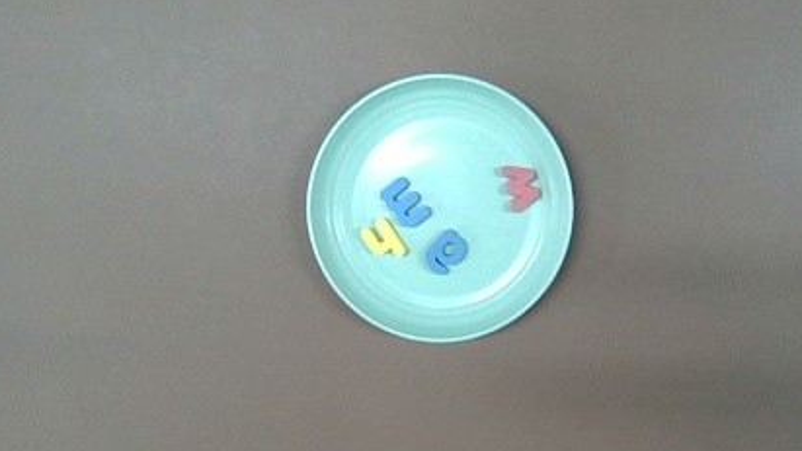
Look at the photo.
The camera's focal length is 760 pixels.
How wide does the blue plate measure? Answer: Approximately 7.8 inches
